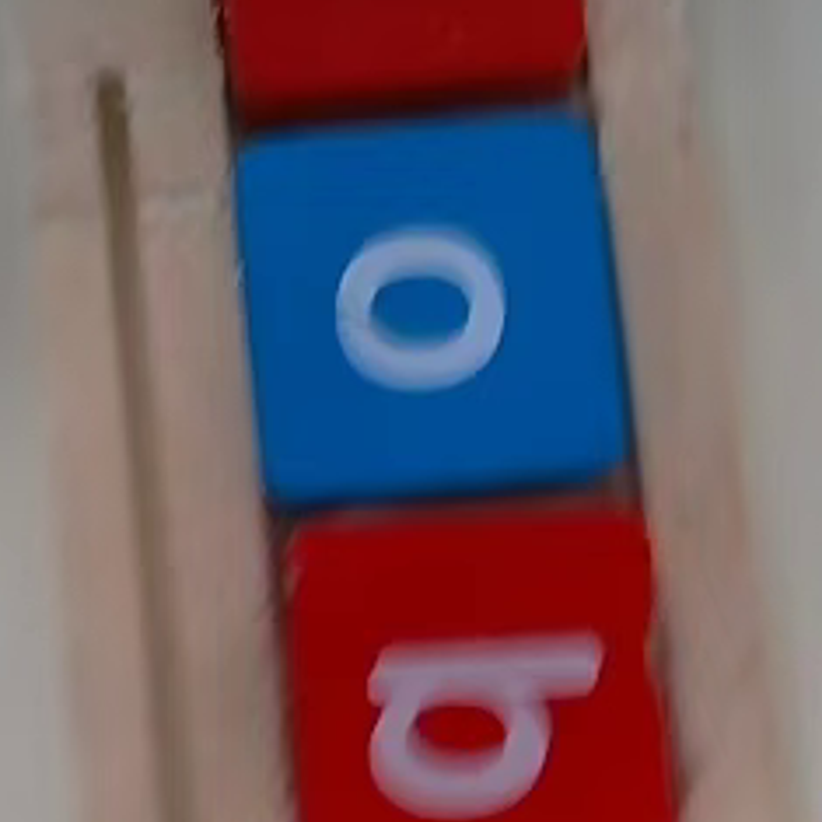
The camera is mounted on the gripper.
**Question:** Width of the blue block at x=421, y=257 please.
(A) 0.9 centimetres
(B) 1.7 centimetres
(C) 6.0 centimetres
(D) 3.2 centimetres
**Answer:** D

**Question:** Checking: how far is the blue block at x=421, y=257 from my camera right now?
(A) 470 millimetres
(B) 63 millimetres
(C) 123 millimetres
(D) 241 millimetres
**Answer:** C

